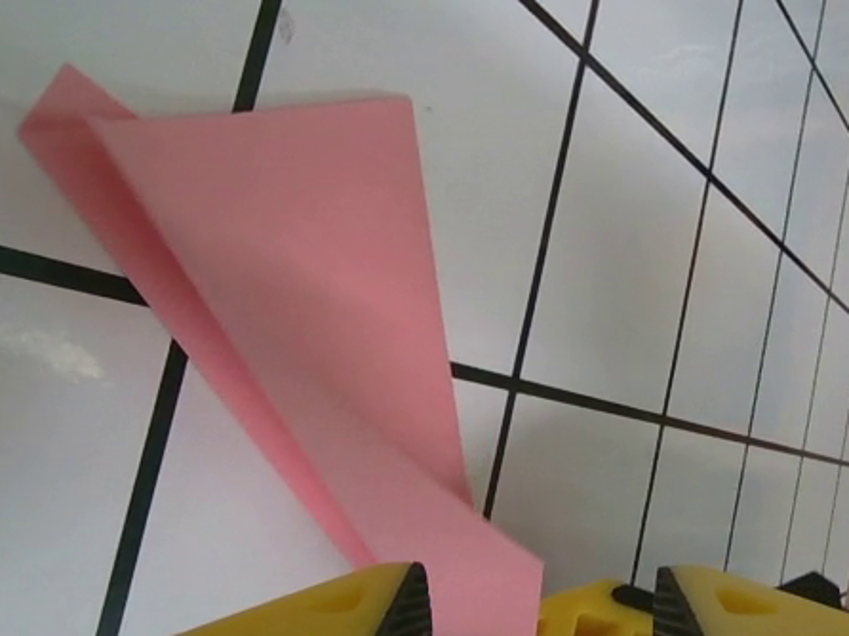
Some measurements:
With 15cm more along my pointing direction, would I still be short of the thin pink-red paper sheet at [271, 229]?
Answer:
nope
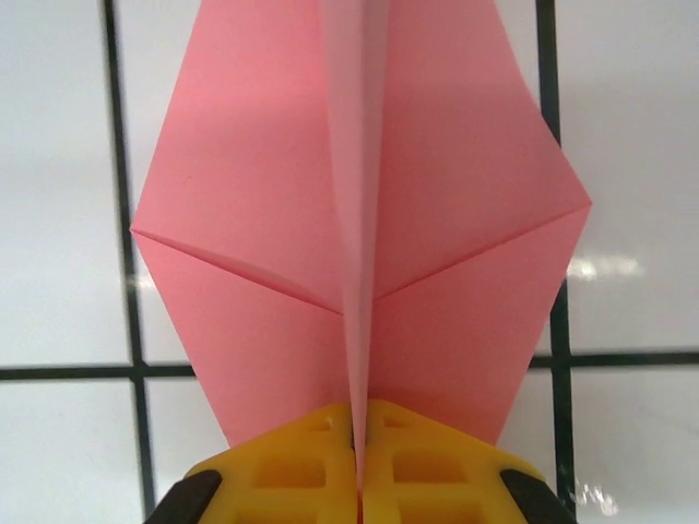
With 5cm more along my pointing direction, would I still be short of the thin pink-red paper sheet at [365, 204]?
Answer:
nope
